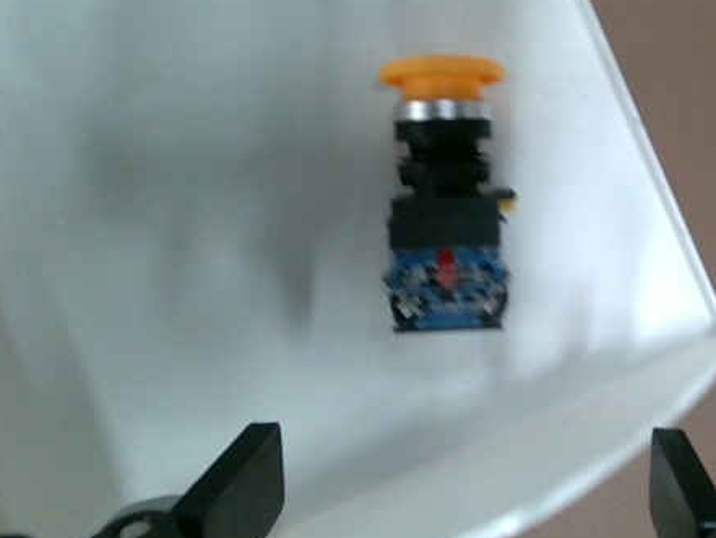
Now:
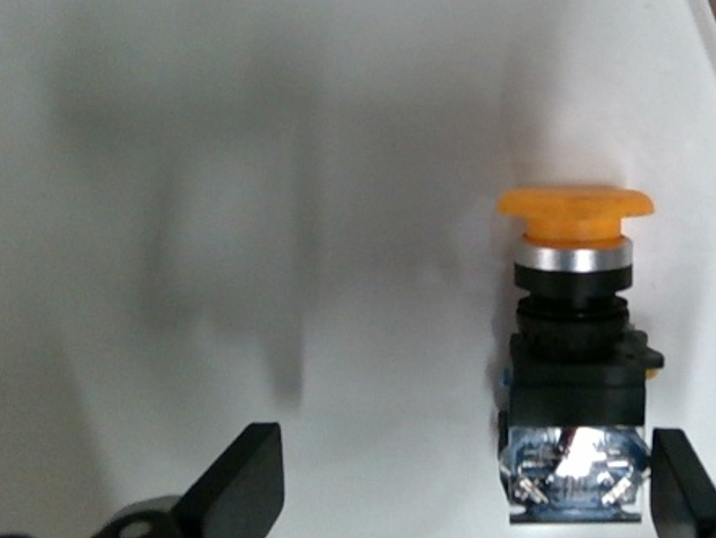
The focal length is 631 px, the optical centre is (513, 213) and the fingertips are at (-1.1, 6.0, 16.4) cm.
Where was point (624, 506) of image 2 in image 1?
[487, 315]
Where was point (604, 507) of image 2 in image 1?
[471, 317]
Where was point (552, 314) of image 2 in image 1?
[422, 157]
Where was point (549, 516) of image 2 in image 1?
[427, 325]
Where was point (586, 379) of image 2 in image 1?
[450, 208]
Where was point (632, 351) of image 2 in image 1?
[491, 190]
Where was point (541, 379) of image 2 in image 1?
[413, 210]
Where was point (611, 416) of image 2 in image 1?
[472, 239]
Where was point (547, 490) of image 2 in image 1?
[424, 305]
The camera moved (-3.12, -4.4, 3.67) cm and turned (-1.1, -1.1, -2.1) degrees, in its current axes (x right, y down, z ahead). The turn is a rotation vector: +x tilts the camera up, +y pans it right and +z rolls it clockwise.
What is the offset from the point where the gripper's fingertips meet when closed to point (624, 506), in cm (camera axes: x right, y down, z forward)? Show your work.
Match in image 1: (487, 315)
Lens distortion: small
Corrected for the turn = (487, 315) rotated by (1.1, 1.1, 2.1) degrees = (496, 302)
Disparity in y = 302 − 506 = -204 px
Pixels from centre = 302 − 213 = 89 px
Depth = (focal length × move down − pixels from centre × move ahead) ÷ disparity = (631 × (-4.4) − 89 × 3.67) ÷ (-204) = (-2776.4 − 326.63) ÷ (-204) = -3103.03 ÷ (-204) = 15.2 cm
Right of the camera = (x − centre x) × depth ÷ focal length = (624 − 513) × 15.2 ÷ 631 = 2.7 cm
Down from the camera = (y − centre y) × depth ÷ focal length = (506 − 213) × 15.2 ÷ 631 = 7.1 cm
Offset = (right, down, depth) − fingertips = (2.7, 7.1, 15.2) − (-1.1, 6.0, 16.4) = (3.8, 1.1, -1.2) cm
Would the fingertips close on that exact spot? maybe
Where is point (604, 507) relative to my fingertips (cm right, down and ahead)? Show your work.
Match in image 1: (471, 317)
Lens distortion: small
Corrected for the turn = (471, 317) rotated by (1.1, 1.1, 2.1) degrees = (480, 303)
Disparity in y = 303 − 507 = -204 px
Pixels from centre = 303 − 213 = 90 px
Depth = (focal length × move down − pixels from centre × move ahead) ÷ disparity = (631 × (-4.4) − 90 × 3.67) ÷ (-204) = (-2776.4 − 330.3) ÷ (-204) = -3106.7 ÷ (-204) = 15.2 cm
Right of the camera = (x − centre x) × depth ÷ focal length = (604 − 513) × 15.2 ÷ 631 = 2.2 cm
Down from the camera = (y − centre y) × depth ÷ focal length = (507 − 213) × 15.2 ÷ 631 = 7.1 cm
Offset = (right, down, depth) − fingertips = (2.2, 7.1, 15.2) − (-1.1, 6.0, 16.4) = (3.3, 1.1, -1.2) cm
Would the fingertips close on that exact spot? maybe
